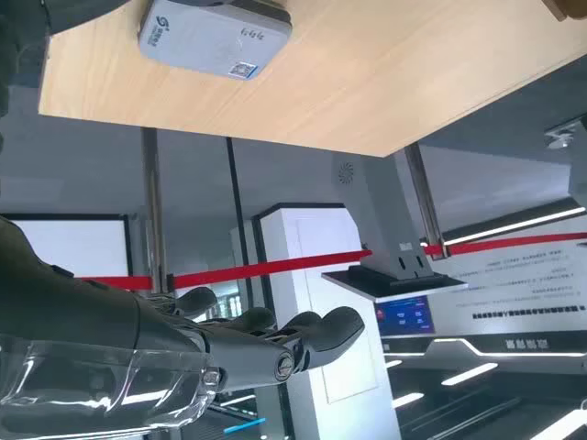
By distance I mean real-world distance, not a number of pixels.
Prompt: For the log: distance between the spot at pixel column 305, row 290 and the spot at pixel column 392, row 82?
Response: 3.13m

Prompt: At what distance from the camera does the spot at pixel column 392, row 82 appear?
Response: 0.54m

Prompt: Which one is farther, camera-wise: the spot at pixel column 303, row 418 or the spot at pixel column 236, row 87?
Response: the spot at pixel column 303, row 418

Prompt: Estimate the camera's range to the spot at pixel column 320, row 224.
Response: 3.84m

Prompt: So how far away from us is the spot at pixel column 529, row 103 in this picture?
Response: 2.67m

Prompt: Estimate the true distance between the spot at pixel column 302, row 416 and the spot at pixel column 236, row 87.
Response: 3.49m

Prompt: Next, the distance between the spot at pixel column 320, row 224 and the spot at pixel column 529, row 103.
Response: 1.91m

